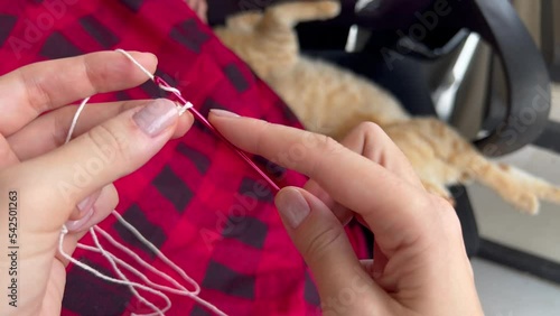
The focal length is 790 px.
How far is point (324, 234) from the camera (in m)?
0.28
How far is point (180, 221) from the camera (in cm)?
38.4
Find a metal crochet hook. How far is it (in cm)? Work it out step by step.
Location: (216, 132)
Edges: (154, 76), (279, 189)
Size in the image = √((279 - 154)² + (189 - 76)²) = 169 px
Real size ≈ 6.2 cm
Distance from the camera = focal length × real size / size in the image = 790 × 6.2 / 169 = 29.0 cm
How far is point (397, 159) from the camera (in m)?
0.31
